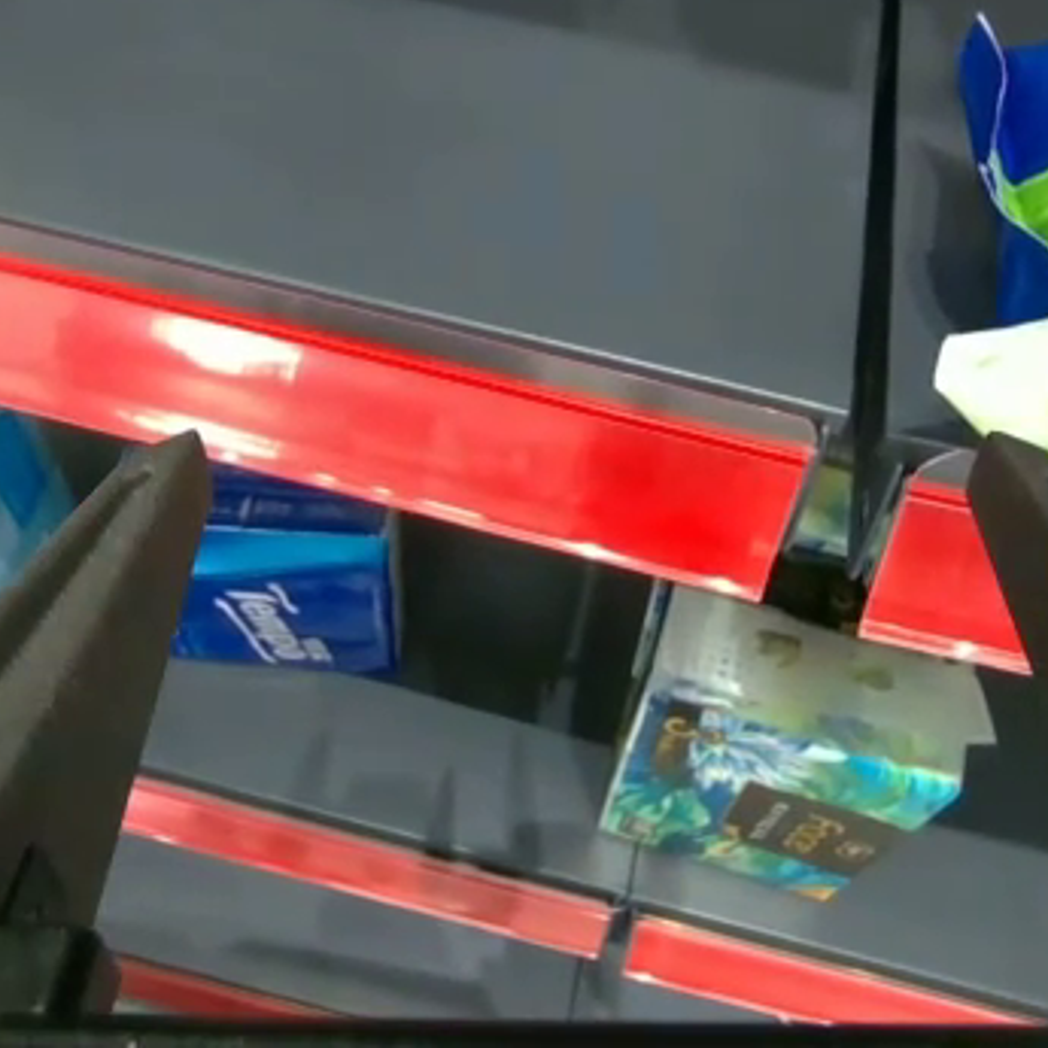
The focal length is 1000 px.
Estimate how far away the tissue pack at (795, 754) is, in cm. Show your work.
Physical size ≈ 14.1 cm
Endpoints: (638, 707), (952, 801)
Size in pixels = √((952 − 638)² + (801 − 707)²) = 328 px
Distance = focal length × physical size / size in pixels = 1000 × 14.1 / 328 = 43.0 cm
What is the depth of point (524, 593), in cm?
67.3
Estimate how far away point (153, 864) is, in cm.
63.3
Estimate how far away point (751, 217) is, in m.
0.265
